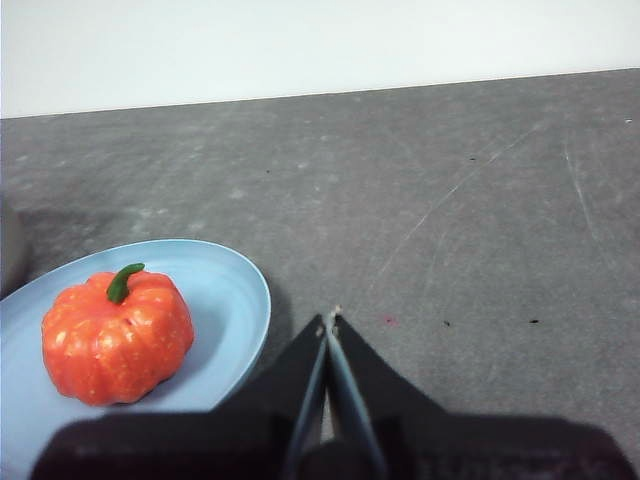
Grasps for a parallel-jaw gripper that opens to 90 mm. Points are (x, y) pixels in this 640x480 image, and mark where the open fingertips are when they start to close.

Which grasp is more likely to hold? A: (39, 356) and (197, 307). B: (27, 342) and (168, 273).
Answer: A

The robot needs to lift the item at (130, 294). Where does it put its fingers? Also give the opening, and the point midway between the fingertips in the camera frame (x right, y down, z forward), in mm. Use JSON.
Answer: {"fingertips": [[34, 374], [192, 296]], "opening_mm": 90, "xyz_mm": [-120, 54, 260]}

